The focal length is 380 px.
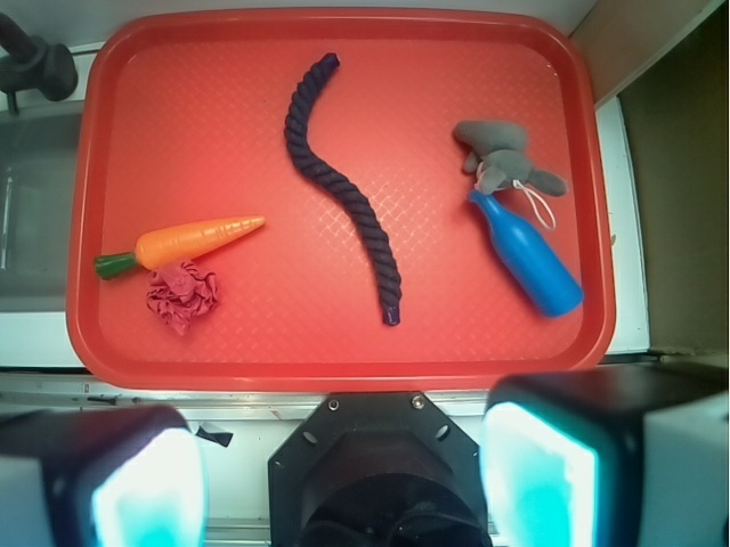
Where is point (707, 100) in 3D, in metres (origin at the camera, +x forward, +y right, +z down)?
(0.222, 0.245, -0.121)

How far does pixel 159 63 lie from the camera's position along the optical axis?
298 millimetres

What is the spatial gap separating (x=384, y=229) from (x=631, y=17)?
0.23 m

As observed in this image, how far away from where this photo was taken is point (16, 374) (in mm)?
277

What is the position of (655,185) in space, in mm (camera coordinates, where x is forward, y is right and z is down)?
(282, 247, -75)

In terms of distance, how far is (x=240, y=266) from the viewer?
282mm

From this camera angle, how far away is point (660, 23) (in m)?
0.21

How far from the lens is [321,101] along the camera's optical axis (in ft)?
0.97

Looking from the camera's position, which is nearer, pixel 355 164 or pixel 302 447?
pixel 302 447

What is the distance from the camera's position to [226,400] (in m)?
0.28

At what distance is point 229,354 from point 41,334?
0.15 meters

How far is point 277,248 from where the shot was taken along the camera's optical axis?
11.17 inches

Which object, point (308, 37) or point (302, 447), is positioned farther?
point (308, 37)

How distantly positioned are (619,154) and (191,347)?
0.38 m

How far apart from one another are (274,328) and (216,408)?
0.242 feet

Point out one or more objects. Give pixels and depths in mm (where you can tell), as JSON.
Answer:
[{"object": "black octagonal mount", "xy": [376, 438]}, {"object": "blue rope", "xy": [343, 184]}, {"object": "red tray", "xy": [343, 365], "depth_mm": 275}]

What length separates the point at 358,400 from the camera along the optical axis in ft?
0.85

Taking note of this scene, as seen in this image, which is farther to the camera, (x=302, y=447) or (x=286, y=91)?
(x=286, y=91)
